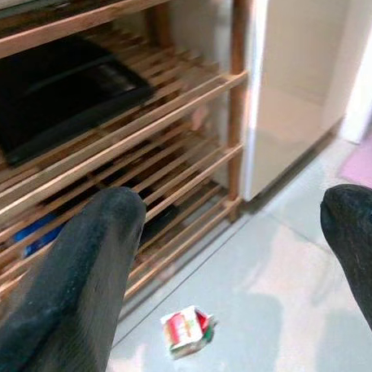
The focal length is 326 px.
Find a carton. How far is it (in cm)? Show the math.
Pixel: (186, 330)
Opposite edges: (182, 309), (197, 351)
Size in pixels = √((197 - 182)² + (351 - 309)²) = 45 px
True size ≈ 9.6 cm
Depth = focal length · true size / size in pixels = 326 · 9.6 / 45 = 69.5 cm
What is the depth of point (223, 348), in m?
0.715
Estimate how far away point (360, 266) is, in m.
0.083
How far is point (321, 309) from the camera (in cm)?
77.0
